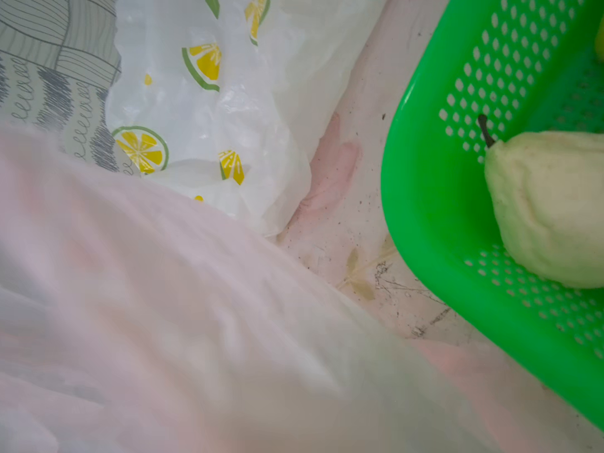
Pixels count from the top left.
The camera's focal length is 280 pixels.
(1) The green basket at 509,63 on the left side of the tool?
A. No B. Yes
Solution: A.
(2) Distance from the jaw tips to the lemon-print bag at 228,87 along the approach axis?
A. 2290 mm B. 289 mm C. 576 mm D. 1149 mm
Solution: B.
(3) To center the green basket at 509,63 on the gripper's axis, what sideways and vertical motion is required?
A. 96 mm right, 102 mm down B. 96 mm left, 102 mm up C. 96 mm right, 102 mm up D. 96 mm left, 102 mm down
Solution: C.
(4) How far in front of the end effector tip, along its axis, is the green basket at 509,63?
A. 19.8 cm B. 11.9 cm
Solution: B.
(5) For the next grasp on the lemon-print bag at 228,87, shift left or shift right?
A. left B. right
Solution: A.
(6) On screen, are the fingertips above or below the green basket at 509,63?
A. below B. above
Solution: A.
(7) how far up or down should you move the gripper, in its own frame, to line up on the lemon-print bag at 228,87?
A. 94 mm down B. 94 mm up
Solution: B.
